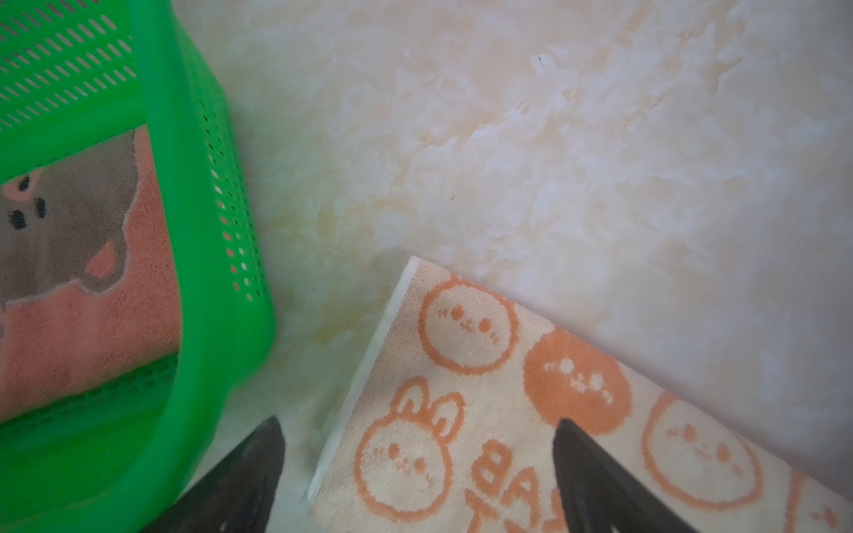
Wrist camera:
Q: Is the cloth seen at [472, 376] positioned less than 200 mm from the arm's fingertips?
[1] Yes [2] No
A: [1]
Q: Work out how far left or right the green basket seen at [105, 69] is from the claw.
[1] 190 mm right [2] 190 mm left
A: [2]
Q: Would the hand remain short of the green basket seen at [105, 69] following a 300 mm forward move along its axis?
[1] Yes [2] No
A: [2]
Q: In the image, to point at the green basket seen at [105, 69], up or down for the end effector?
[1] up [2] down
A: [1]
